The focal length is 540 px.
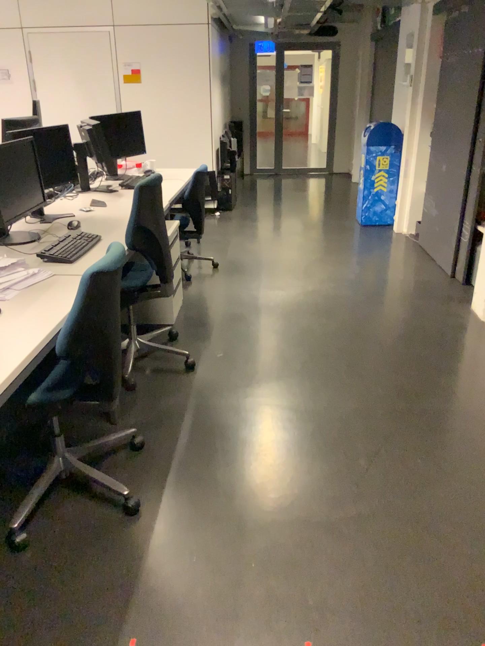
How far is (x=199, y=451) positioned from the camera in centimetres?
234

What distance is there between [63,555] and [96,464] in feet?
1.56

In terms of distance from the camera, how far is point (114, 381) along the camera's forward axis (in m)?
1.95

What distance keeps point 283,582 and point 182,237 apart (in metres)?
3.21

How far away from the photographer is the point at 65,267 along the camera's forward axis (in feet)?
7.74

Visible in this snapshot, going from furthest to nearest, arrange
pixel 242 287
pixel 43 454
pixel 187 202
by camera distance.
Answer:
pixel 187 202, pixel 242 287, pixel 43 454

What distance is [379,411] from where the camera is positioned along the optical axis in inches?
102

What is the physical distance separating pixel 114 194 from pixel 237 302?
46.1 inches

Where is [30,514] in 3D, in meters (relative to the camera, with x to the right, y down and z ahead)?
(-0.77, 0.73, 1.96)

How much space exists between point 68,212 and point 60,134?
47cm

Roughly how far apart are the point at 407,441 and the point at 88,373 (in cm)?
140

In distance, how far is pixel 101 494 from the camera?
6.70 ft

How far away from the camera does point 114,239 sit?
2.86 metres

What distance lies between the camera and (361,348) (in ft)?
10.6

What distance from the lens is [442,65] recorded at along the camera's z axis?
4359mm

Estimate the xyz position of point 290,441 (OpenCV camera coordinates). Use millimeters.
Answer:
(219, 562, 2393)

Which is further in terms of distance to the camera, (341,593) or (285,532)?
(285,532)

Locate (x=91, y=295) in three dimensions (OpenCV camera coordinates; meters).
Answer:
(-0.49, -0.07, 1.73)

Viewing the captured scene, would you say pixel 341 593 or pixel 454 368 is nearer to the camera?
pixel 341 593

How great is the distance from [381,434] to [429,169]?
3149 millimetres

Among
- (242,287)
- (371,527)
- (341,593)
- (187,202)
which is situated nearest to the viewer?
(341,593)

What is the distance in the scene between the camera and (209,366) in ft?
10.0

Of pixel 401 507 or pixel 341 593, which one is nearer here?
pixel 341 593
